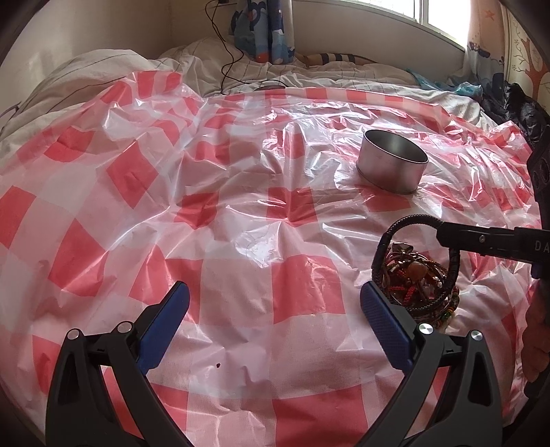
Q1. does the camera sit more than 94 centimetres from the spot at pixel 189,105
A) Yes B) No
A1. B

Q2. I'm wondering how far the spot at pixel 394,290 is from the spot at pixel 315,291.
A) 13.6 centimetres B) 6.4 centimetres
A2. B

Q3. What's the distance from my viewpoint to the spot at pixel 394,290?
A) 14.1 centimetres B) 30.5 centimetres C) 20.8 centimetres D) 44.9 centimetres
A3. A

